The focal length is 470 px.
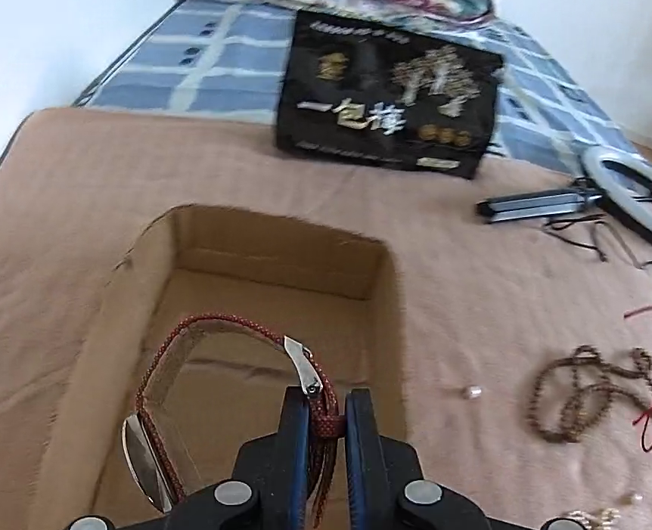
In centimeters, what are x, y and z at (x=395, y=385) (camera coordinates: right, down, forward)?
(4.0, 6.8, 25.6)

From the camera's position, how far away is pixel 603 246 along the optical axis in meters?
0.49

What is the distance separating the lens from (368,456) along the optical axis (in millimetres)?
88

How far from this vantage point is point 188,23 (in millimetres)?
814

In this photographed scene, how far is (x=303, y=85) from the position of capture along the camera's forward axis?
0.44 m

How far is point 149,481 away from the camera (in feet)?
0.47

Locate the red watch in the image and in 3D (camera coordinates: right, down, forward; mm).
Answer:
(172, 404), at (-96, 86, 270)

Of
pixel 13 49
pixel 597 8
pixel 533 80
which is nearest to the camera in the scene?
pixel 13 49

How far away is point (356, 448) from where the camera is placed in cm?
9.3

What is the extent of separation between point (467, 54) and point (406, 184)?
15.8 centimetres

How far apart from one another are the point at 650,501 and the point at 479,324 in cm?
21.4

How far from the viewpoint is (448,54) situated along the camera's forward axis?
43.8 centimetres

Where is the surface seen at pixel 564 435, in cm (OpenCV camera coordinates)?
(17.9, 12.6, 30.0)

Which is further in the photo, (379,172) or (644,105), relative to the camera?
(644,105)

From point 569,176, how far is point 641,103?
1.49 m

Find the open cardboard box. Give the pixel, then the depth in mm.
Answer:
[141, 291], 295 mm

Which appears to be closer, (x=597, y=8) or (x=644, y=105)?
(x=597, y=8)

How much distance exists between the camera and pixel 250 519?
7.0 cm

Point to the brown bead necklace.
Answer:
[588, 397]

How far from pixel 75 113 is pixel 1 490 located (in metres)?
0.41
